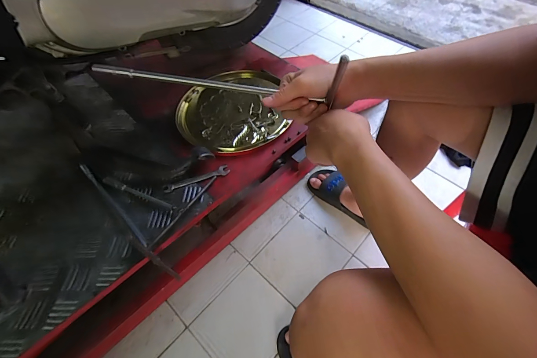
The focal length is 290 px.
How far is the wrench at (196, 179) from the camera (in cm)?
54.1
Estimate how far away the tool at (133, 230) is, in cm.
48.5
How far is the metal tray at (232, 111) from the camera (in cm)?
64.7
